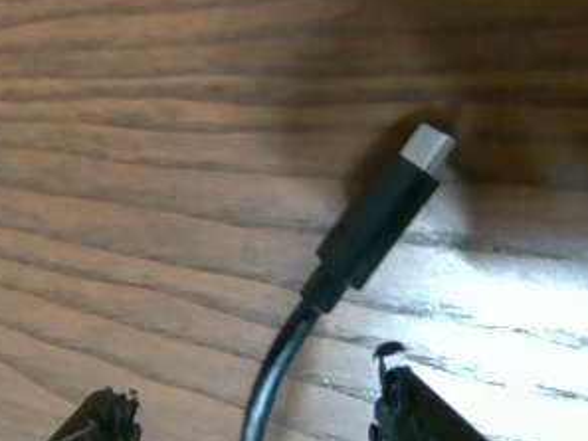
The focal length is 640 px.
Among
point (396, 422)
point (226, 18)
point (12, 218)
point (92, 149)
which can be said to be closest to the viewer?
point (396, 422)

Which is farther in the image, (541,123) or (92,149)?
(92,149)

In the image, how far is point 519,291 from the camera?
11.5 centimetres

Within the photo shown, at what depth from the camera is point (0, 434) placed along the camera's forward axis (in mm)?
207

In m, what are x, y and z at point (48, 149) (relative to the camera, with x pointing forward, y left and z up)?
(0.149, 0.059, 0.017)

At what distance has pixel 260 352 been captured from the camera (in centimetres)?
14.5

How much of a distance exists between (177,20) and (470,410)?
0.309 ft

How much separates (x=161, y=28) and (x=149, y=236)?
4.8cm

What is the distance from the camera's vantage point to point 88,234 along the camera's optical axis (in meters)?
0.15

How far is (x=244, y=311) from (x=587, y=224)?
7.1 centimetres

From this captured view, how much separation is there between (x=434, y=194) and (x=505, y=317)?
2.5 cm

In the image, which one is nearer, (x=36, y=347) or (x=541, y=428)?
(x=541, y=428)

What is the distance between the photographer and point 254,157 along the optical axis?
127mm

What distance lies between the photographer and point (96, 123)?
5.51 inches

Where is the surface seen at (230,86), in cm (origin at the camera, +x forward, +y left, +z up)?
(12.3, 1.2, 2.6)

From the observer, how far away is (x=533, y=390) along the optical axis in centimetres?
12.1

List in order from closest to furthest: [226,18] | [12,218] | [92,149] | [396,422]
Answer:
[396,422]
[226,18]
[92,149]
[12,218]

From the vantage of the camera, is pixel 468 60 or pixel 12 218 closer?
pixel 468 60

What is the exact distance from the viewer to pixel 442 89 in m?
0.11

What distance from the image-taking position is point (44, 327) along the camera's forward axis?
0.576ft

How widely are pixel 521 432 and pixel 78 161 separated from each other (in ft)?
0.36

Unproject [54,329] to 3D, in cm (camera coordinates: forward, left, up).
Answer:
(17.3, 6.6, -3.0)
